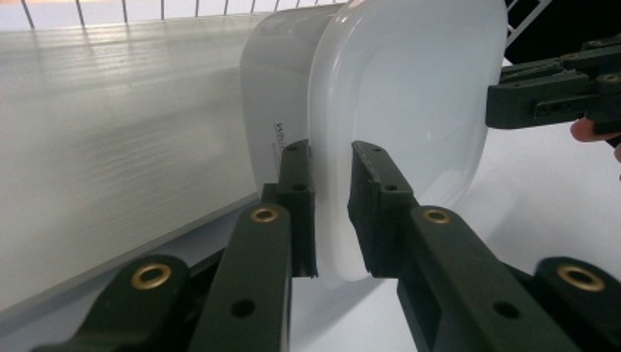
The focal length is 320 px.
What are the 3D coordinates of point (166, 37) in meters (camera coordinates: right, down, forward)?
(-0.100, -0.096, 0.218)

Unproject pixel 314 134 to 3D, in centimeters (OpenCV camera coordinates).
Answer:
(0.1, -1.4, 10.8)

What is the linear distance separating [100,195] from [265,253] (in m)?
0.12

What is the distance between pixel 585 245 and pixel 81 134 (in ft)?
1.26

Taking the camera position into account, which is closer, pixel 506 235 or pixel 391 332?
pixel 391 332

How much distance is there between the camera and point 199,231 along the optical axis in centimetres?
16.7

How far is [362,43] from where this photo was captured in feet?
0.34

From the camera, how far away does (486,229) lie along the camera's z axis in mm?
245

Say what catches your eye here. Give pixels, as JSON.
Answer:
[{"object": "white container", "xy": [409, 110]}]

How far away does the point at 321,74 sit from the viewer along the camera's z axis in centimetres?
10.3

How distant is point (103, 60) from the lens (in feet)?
0.62

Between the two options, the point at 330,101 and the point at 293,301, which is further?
the point at 293,301

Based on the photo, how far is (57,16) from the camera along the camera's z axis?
20.6 centimetres

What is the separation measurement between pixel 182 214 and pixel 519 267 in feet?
0.77

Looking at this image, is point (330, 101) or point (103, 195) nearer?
point (330, 101)

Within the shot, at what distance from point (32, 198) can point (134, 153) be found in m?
0.04

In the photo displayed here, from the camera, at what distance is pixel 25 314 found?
0.410 ft

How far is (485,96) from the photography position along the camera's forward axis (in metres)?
0.17
